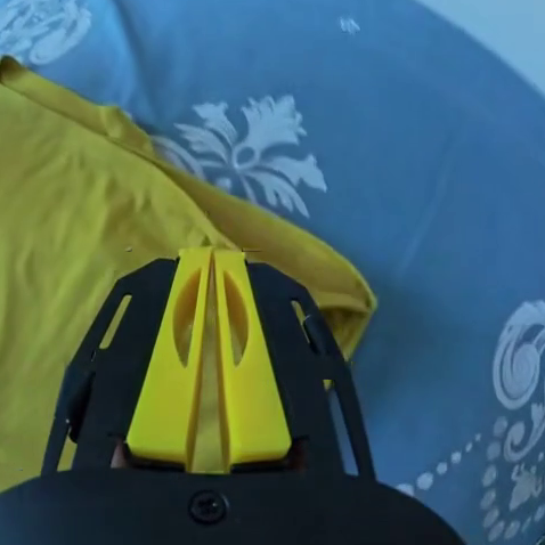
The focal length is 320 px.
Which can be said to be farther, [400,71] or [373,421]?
[400,71]

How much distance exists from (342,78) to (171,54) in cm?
19.1

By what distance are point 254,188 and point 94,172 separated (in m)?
0.152

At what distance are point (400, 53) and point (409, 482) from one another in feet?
1.443

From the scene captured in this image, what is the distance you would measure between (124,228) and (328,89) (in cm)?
24.4

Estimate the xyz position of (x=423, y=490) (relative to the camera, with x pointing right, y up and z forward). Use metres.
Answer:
(0.144, -0.193, 0.236)

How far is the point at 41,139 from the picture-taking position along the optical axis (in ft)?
0.852

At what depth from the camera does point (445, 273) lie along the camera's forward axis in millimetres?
272

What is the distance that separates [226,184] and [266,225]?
0.056 meters

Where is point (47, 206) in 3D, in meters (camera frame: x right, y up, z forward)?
(-0.211, 0.062, 0.248)

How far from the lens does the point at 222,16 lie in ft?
1.014

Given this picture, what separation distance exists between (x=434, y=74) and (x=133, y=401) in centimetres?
41.9

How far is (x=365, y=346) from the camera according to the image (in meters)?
0.256

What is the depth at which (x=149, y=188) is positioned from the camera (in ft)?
0.829

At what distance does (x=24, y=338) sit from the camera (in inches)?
8.72

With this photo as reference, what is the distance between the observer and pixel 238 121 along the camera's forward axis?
283 millimetres

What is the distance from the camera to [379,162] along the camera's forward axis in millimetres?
285

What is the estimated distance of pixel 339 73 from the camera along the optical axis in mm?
301

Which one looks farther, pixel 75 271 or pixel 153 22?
pixel 153 22

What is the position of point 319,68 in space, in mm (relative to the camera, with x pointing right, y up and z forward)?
(59, 214, 301)
